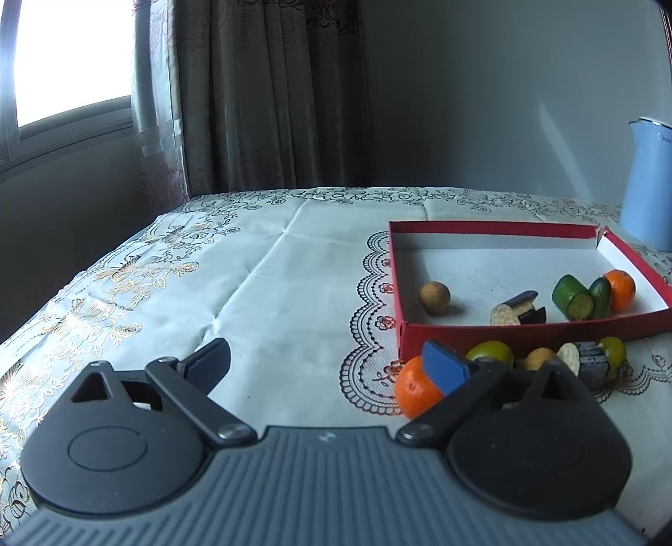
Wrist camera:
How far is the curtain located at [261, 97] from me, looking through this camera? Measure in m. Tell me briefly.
I'd estimate 0.75 metres.
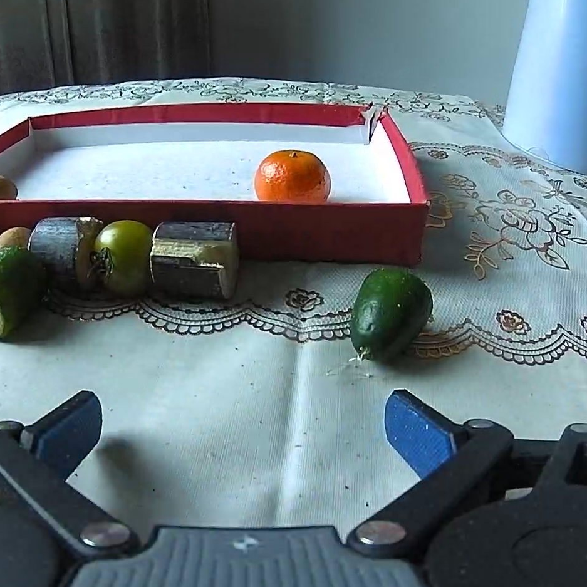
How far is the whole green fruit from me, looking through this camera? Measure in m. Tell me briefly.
I'd estimate 0.17 metres.
